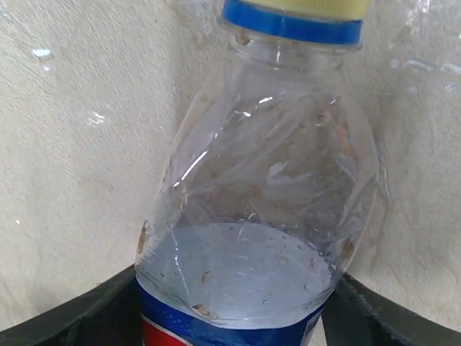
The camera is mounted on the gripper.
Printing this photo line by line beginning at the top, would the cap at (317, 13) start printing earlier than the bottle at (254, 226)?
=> yes
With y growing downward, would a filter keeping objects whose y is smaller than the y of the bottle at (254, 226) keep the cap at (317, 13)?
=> yes
